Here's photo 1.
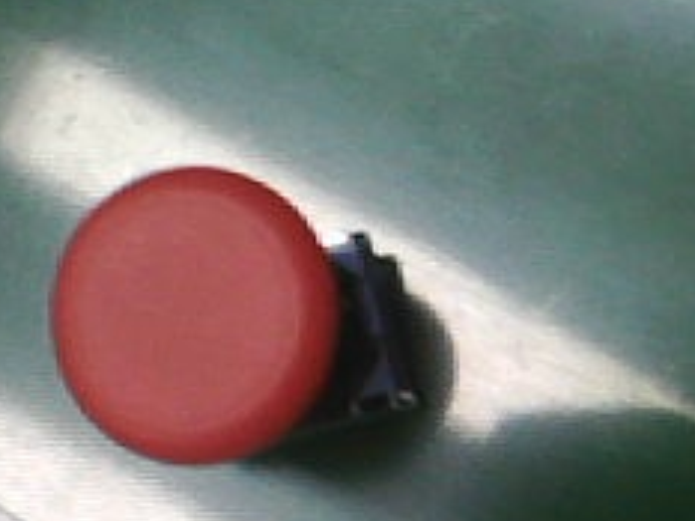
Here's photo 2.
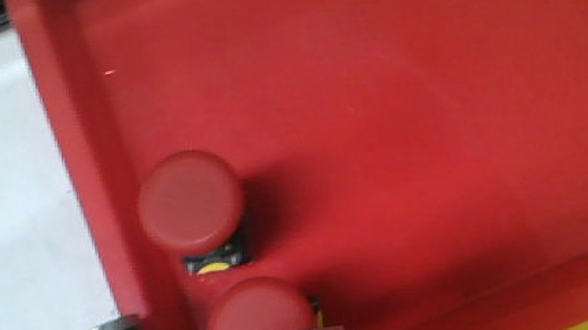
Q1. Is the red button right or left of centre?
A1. Left.

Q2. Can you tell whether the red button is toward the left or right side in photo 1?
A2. Left.

